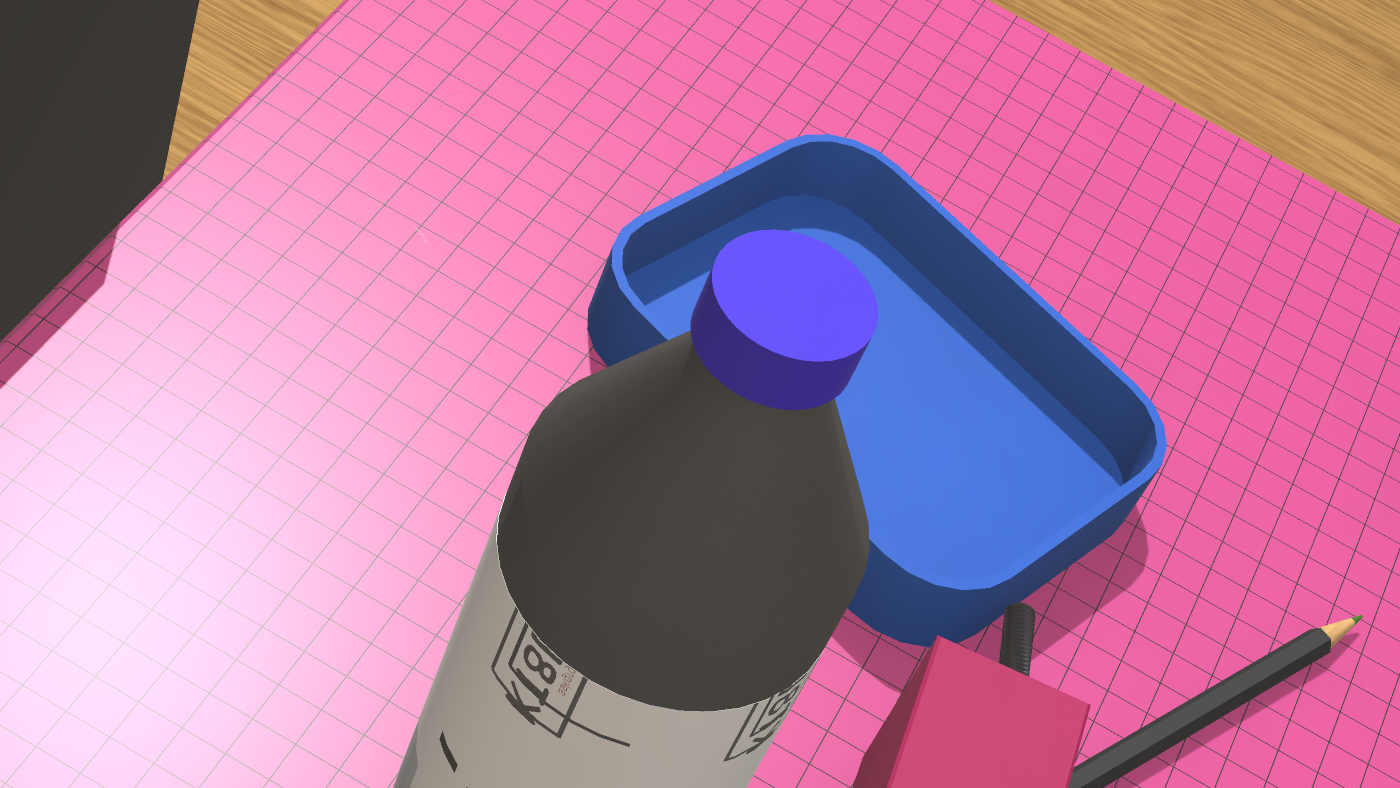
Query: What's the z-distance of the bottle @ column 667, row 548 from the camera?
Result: Somewhere near 477 millimetres.
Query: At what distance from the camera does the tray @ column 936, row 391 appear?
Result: It's about 732 millimetres away.
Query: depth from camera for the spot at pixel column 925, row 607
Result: I'd say 665 millimetres.
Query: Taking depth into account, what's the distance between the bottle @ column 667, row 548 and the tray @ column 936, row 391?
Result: Roughly 266 millimetres in a straight line.
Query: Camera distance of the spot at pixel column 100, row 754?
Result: About 590 millimetres.
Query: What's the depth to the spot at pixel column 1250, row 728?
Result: 691 millimetres or so.
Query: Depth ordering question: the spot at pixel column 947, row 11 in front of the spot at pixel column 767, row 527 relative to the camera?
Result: no
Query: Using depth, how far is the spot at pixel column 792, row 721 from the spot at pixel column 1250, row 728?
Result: ~126 millimetres
